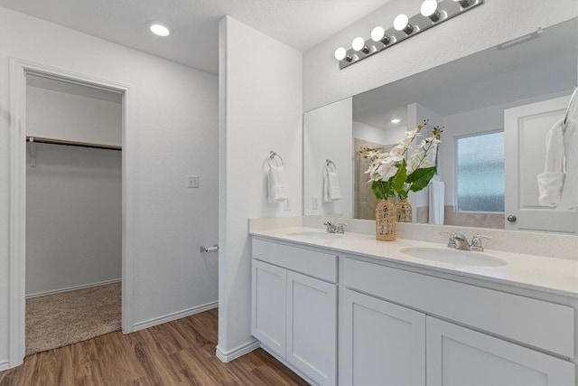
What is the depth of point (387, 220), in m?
1.605
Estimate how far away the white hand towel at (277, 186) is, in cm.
200.0
